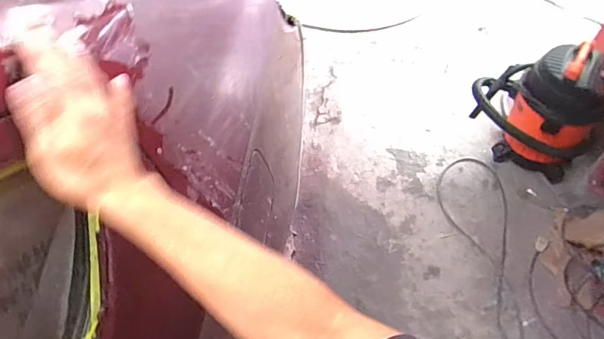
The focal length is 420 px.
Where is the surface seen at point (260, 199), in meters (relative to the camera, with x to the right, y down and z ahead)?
(-0.079, 0.058, 0.817)

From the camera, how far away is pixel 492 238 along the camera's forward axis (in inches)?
58.69

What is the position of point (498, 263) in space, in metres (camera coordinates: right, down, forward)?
(0.668, 0.322, 1.426)

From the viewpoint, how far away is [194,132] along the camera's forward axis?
0.63 meters

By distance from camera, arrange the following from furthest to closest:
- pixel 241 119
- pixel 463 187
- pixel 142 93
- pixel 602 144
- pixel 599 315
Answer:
pixel 463 187
pixel 602 144
pixel 599 315
pixel 241 119
pixel 142 93

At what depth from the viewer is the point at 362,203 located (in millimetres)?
1675

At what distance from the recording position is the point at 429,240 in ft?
5.02

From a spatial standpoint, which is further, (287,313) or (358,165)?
(358,165)

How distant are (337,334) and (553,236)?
1277mm

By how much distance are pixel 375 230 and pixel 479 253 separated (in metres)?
0.37

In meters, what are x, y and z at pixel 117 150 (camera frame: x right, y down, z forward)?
(-0.182, -0.019, 0.424)

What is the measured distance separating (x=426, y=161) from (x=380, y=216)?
0.33 metres

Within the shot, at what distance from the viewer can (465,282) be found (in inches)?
54.73

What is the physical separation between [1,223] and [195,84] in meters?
0.33

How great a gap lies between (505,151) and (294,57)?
96.3 centimetres

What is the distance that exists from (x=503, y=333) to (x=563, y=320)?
0.17 metres

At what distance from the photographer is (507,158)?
62.50 inches

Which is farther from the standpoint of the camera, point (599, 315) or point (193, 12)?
point (599, 315)

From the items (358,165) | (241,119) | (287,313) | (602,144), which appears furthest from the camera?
(358,165)

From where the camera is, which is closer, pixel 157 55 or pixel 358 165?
pixel 157 55

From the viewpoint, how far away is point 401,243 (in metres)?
1.52

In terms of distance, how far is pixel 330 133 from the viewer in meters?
1.92

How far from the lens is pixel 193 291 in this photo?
39.6cm
